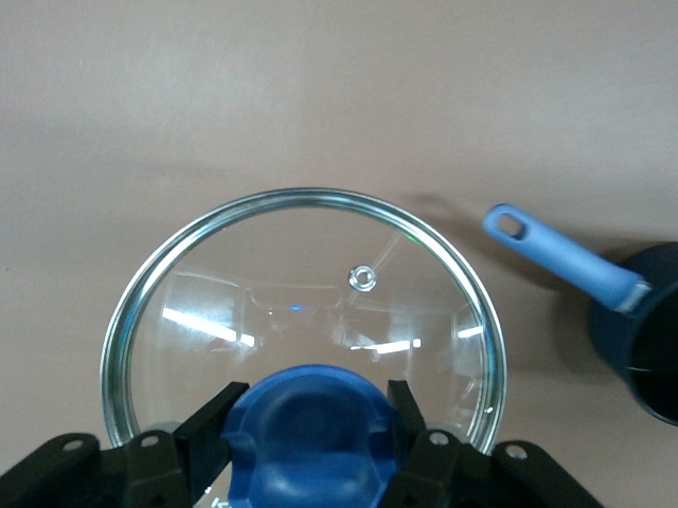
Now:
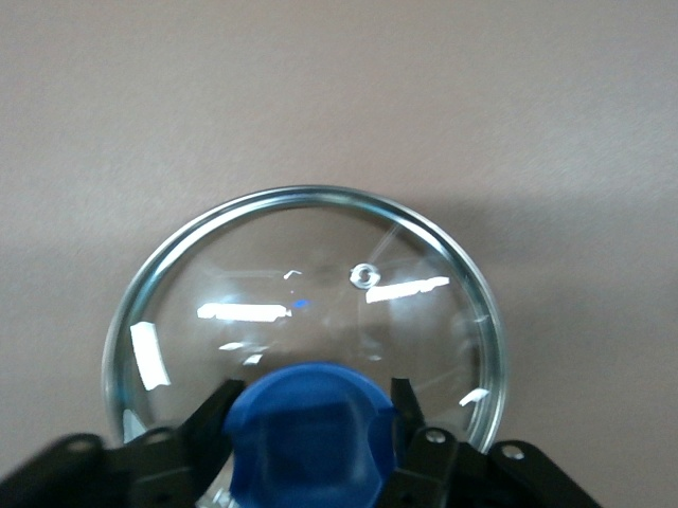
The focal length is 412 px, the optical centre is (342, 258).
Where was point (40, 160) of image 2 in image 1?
[111, 89]
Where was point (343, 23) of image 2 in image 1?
[243, 50]
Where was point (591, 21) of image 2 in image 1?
[356, 67]
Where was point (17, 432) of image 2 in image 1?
[93, 202]
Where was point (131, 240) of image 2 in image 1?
[144, 130]
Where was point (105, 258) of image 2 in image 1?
[133, 136]
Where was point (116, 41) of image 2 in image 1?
[146, 42]
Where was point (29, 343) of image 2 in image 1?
[100, 166]
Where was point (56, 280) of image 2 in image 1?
[113, 142]
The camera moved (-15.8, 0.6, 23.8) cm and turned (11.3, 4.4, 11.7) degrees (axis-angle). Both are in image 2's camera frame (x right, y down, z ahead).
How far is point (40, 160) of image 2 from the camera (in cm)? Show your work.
Same point in image 1: (111, 89)
Lens distortion: small
Without the rotation = (111, 89) rotated by (-11.3, -4.4, -11.7) degrees = (58, 224)
Shift in y = 224 − 160 = 64 px
Pixels from centre = 224 − 258 = -34 px
Depth = (focal length × move down − pixels from centre × move ahead) ÷ shift = (412 × 0.6 − (-34) × 23.8) ÷ 64 = (247.2 − (-809.2)) ÷ 64 = 1056.4 ÷ 64 = 16.5 cm
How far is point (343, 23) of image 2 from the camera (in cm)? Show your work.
Same point in image 1: (243, 50)
Lens distortion: small
Without the rotation = (243, 50) rotated by (-11.3, -4.4, -11.7) degrees = (187, 165)
Shift in x = 187 − 343 = -156 px
Pixels from centre = 187 − 342 = -155 px
Depth = (focal length × move right − pixels from centre × move ahead) ÷ shift = (412 × (-15.8) − (-155) × 23.8) ÷ (-156) = (-6509.6 − (-3689)) ÷ (-156) = -2820.6 ÷ (-156) = 18.1 cm
